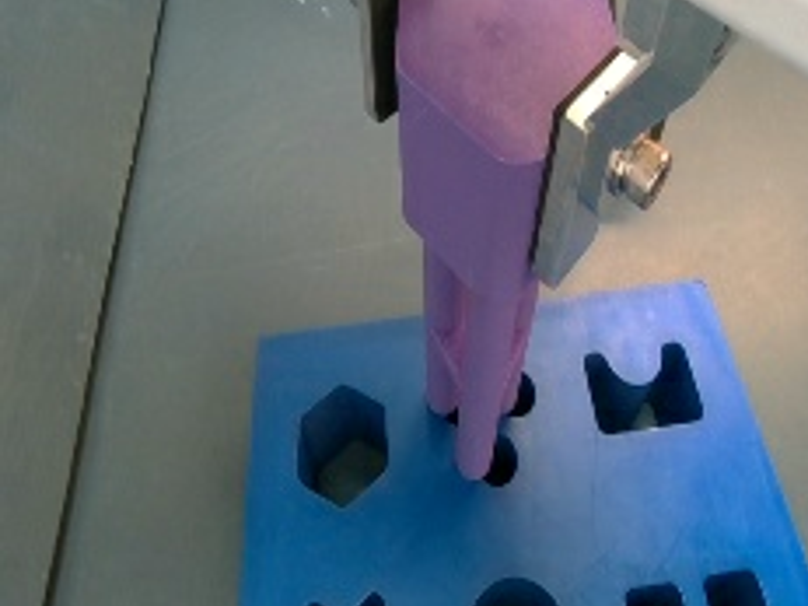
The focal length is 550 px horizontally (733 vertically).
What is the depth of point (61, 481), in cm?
27.9
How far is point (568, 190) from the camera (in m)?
0.131
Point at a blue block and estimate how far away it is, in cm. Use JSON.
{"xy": [676, 534], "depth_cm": 22.6}
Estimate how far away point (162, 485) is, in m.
0.287
